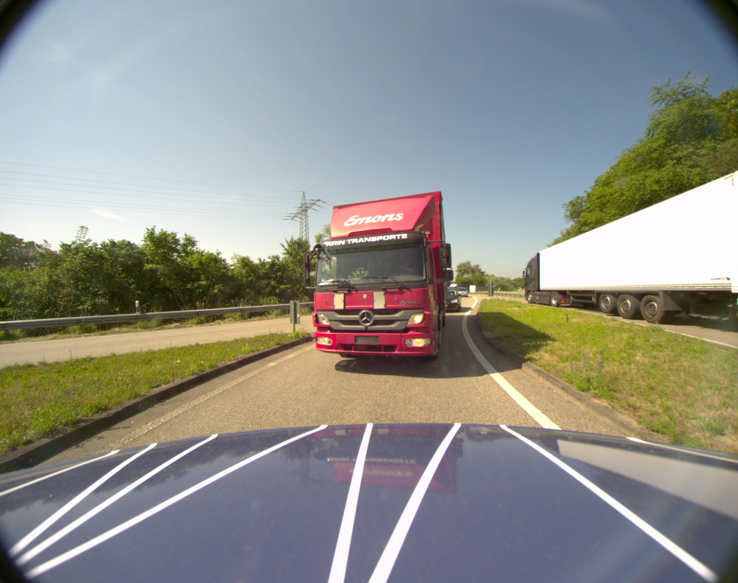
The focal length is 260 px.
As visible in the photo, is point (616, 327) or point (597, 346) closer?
point (597, 346)

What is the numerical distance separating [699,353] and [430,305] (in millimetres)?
5119

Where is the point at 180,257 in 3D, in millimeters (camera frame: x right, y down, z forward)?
(-12770, -2483, 17447)

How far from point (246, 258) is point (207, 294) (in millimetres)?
4169

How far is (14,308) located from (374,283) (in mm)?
21340

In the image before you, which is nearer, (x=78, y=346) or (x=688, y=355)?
(x=688, y=355)

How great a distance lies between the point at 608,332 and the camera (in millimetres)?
7676

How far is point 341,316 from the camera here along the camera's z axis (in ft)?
14.5

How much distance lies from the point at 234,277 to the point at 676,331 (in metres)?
24.0

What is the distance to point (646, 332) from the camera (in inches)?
288

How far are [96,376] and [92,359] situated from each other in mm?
2871

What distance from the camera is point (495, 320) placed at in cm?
1104

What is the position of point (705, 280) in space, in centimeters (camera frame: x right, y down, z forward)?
(899, -36, 697)

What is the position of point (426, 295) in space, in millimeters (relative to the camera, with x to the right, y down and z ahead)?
(965, 12, 4454)

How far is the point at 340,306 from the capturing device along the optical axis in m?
4.50

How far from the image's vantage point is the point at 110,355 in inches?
294

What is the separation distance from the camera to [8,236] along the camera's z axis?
69.2m

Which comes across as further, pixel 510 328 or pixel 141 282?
pixel 141 282

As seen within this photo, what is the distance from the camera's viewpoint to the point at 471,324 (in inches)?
434

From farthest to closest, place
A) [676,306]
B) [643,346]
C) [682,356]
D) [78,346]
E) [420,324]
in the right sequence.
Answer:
[78,346], [676,306], [643,346], [682,356], [420,324]

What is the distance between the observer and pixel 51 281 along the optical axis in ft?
49.3

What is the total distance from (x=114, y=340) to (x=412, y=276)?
1202 cm

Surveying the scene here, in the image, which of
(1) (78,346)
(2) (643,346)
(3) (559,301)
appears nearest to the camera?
(2) (643,346)
